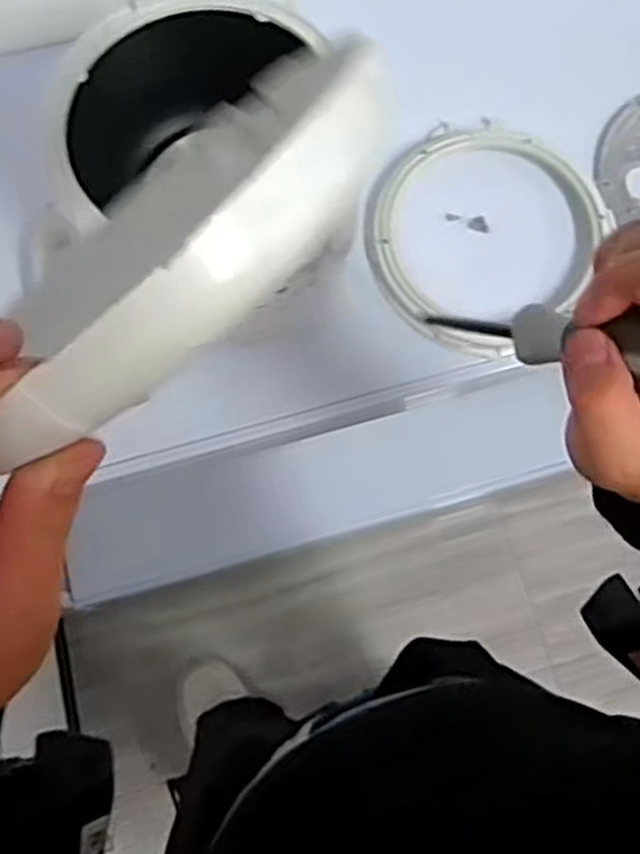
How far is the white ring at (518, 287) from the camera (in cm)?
70.7
